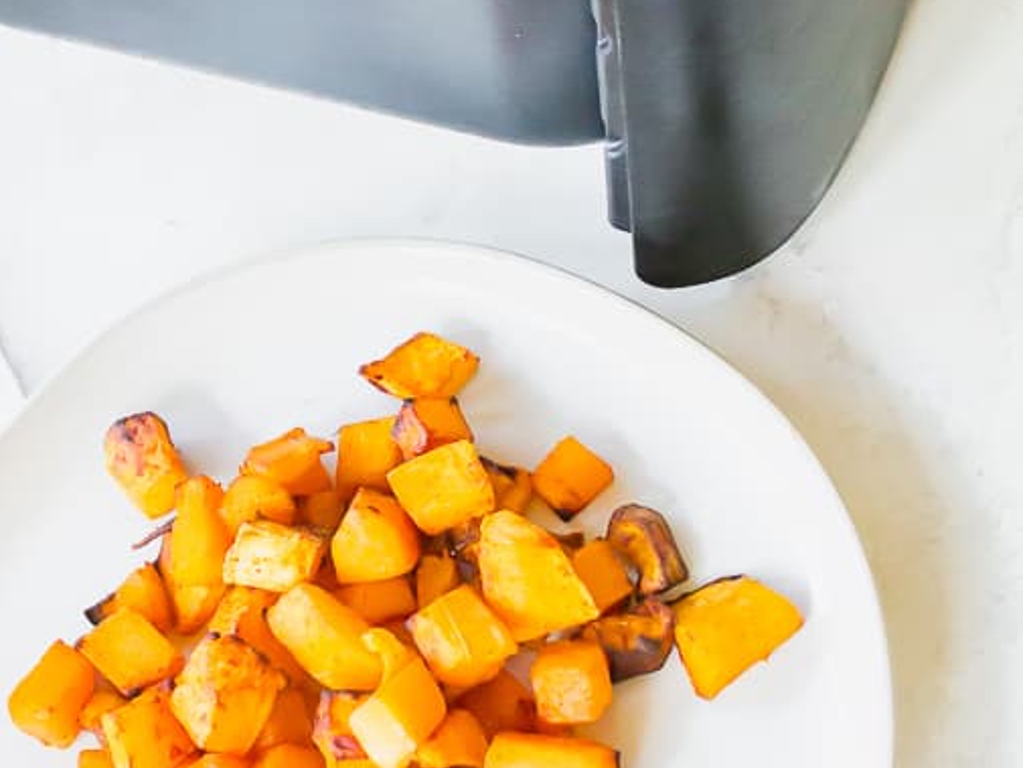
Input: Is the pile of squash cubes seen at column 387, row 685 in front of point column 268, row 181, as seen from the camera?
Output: Yes.
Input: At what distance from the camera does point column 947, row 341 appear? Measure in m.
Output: 0.842 metres.
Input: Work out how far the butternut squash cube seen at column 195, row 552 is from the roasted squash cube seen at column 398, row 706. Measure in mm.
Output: 71 millimetres.
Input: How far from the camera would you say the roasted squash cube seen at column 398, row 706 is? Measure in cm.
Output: 75.2 centimetres.
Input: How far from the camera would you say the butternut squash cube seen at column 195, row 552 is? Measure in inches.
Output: 31.4 inches.
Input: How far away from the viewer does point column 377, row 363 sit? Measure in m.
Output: 0.817 metres.
